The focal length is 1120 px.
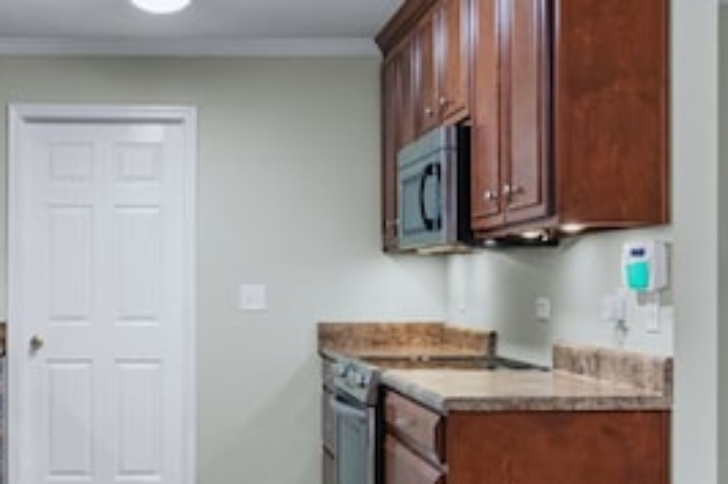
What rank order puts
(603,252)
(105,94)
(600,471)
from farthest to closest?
(105,94) > (603,252) > (600,471)

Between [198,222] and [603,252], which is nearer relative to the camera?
[603,252]

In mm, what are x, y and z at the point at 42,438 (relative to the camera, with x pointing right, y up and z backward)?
(-1575, -969, -5341)

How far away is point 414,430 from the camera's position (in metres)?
3.42

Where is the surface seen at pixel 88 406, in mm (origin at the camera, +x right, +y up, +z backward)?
(-1354, -811, -5402)

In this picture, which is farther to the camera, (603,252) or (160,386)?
(160,386)

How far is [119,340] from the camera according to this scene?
5.43m

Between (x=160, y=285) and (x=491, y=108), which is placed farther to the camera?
(x=160, y=285)

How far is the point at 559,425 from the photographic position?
306 cm

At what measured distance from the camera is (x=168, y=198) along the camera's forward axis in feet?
18.0

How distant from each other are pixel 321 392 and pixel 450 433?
2517 mm

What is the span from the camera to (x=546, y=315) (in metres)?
4.26

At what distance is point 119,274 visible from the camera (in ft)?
17.9

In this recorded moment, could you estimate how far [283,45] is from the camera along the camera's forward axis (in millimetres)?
5547

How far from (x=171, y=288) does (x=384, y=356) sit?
4.07 ft

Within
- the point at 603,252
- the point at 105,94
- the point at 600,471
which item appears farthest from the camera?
the point at 105,94

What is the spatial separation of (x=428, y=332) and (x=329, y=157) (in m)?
0.99

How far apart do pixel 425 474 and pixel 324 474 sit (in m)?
2.21

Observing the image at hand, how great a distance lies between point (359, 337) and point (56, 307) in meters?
1.50

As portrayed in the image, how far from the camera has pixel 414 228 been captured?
449 centimetres

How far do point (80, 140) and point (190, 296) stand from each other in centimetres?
94

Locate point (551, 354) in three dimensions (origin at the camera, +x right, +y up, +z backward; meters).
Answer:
(0.66, -0.40, -4.14)

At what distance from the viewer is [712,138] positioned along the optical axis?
3.15 m
